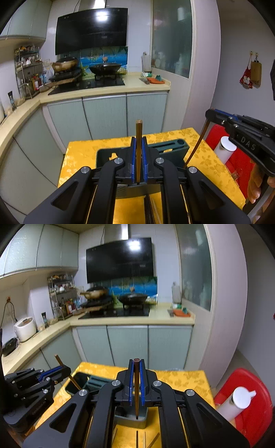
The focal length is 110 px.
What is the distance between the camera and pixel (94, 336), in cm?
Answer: 98.2
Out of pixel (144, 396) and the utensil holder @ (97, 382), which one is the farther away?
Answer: utensil holder @ (97, 382)
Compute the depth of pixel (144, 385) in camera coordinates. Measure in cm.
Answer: 7.2
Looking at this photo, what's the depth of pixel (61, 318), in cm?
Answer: 104.8
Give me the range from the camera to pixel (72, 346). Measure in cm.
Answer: 101.9
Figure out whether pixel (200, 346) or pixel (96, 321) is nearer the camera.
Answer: pixel (200, 346)
